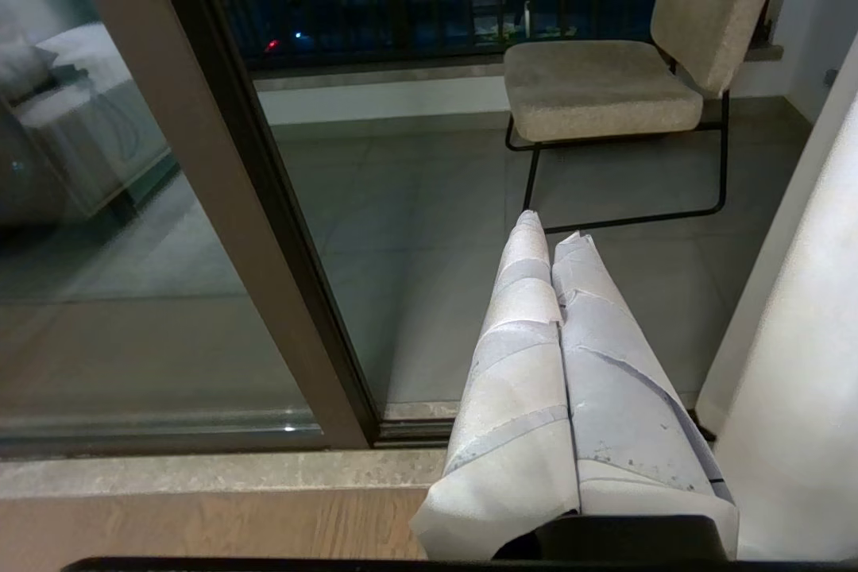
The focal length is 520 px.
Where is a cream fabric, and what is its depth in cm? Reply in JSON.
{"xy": [590, 88], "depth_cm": 152.2}
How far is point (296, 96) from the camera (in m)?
2.192
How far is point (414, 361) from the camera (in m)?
1.342
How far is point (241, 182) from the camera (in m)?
0.667
